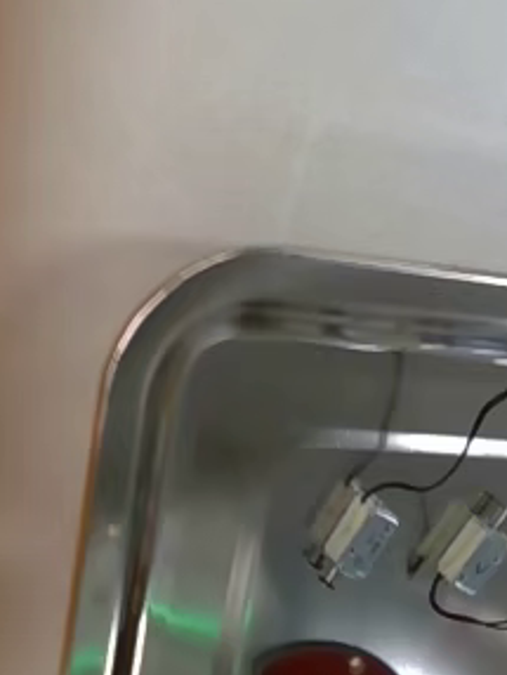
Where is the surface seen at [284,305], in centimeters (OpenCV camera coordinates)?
(0.8, -0.8, 24.6)

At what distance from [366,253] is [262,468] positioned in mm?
66

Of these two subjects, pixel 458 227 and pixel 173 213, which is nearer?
pixel 173 213

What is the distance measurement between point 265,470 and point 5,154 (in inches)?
4.44

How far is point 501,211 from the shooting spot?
0.268 metres

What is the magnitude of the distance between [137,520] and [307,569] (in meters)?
0.057

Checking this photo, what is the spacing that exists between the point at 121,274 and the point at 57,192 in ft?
0.089

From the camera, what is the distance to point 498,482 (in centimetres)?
29.2

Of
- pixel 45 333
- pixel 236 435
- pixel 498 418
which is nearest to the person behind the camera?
pixel 45 333

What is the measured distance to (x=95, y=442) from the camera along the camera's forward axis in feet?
0.708

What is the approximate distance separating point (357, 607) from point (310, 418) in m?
0.066

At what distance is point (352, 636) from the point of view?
29.0cm

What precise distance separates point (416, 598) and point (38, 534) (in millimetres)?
120

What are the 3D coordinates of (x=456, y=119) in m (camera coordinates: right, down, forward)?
(0.054, -0.058, 0.257)

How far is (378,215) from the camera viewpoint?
0.257 meters

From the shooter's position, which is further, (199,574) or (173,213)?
(199,574)

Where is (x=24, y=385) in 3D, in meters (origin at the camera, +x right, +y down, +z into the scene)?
(-0.060, 0.013, 0.239)

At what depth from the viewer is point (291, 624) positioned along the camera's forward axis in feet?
0.926

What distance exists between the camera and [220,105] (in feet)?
0.775

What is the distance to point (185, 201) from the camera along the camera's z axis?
0.240 m

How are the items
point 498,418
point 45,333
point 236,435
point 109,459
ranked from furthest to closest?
point 498,418 > point 236,435 > point 45,333 > point 109,459

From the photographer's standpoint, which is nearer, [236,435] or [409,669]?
[236,435]

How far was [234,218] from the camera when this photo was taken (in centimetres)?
24.5
